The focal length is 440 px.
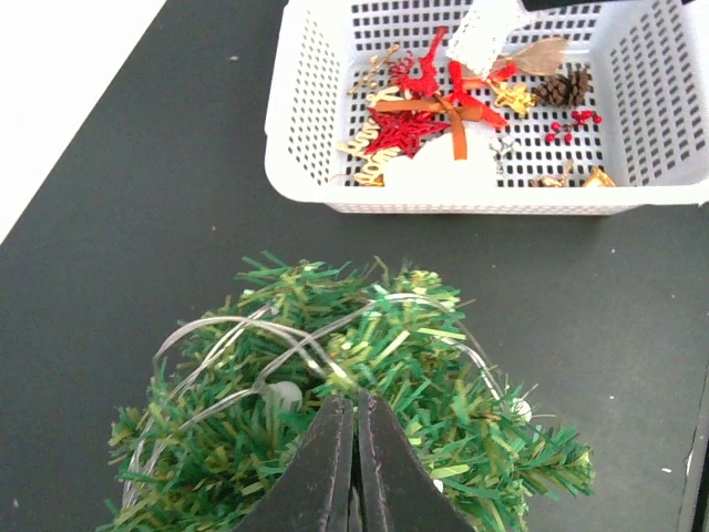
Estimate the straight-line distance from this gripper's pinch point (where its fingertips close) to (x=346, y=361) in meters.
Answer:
0.05

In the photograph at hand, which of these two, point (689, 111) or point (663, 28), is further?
point (663, 28)

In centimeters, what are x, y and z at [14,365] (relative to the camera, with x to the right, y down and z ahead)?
(-34.4, 9.7, 43.4)

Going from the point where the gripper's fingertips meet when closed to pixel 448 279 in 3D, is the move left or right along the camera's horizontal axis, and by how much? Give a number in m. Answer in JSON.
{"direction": "right", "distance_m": 0.085}

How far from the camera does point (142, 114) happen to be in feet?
1.70

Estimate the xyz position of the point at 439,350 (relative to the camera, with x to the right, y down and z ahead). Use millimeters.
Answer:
(31, 30, 160)

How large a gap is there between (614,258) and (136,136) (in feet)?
1.73

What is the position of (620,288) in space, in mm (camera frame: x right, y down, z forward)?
(237, 18, 386)

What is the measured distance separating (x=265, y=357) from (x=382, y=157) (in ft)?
1.04

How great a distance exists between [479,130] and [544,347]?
224mm

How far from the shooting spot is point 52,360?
43.0 cm

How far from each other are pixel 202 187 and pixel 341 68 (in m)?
0.20

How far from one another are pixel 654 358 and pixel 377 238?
0.860 feet

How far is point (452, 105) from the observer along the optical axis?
444 mm

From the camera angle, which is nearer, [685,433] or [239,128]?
[685,433]

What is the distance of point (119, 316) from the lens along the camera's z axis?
437 mm

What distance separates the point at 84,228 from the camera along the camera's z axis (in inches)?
18.71

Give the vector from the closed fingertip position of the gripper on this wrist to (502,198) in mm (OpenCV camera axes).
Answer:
(106, -84, 221)

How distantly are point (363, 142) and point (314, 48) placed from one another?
4.02 inches

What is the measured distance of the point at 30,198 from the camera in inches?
19.57

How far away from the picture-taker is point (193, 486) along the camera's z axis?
0.14 metres

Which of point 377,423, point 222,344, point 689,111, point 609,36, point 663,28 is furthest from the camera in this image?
point 609,36

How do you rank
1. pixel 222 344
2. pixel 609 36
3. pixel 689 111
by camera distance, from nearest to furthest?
pixel 222 344 < pixel 689 111 < pixel 609 36

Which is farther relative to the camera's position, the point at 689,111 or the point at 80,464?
the point at 80,464

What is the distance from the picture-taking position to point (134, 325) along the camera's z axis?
17.00 inches

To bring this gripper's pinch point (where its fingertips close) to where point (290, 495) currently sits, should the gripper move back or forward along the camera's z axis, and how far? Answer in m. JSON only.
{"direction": "back", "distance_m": 0.040}

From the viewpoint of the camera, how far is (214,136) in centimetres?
49.3
